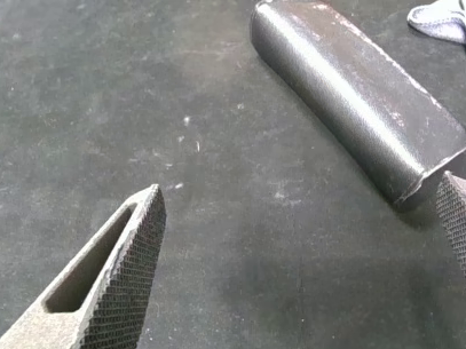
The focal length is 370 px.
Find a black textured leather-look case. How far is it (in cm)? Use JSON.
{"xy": [362, 94], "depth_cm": 22.9}
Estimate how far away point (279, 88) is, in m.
0.282
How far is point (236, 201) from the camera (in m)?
0.232
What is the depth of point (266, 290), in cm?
20.4
